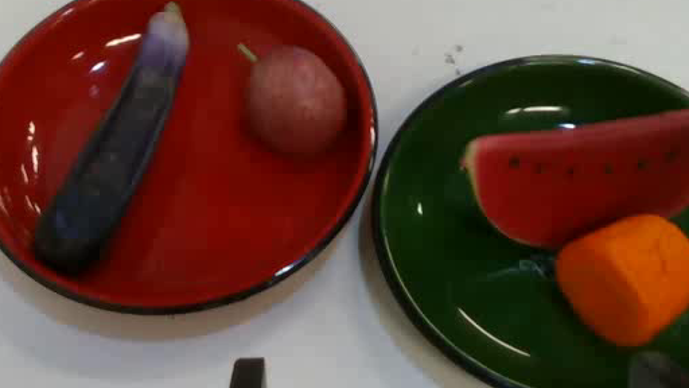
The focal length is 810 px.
Question: Pick the larger one by real-world size: the red plate at (201, 253) or the eggplant.
Answer: red plate

Question: Which way along the image's horizontal axis does the green plate at (455, 293) need to go to meet the eggplant? Reply with left or right.
Answer: left

Question: On screen, relative to the watermelon slice, is the green plate at (455, 293) up or down?
Answer: down

Question: Which way across the photo must the watermelon slice be dragged so that it reaches the green plate at (455, 293)? Answer right or left.
Answer: left

Question: Relative to the red plate at (201, 253), tell me if the watermelon slice is right or left in the image.
Answer: right

Question: Moving the green plate at (455, 293) toward the eggplant: up or down, as seen in the picture?
Answer: up

Question: In this photo, which way must the watermelon slice travel vertically to reach the red plate at (201, 253): up or down?
Answer: down

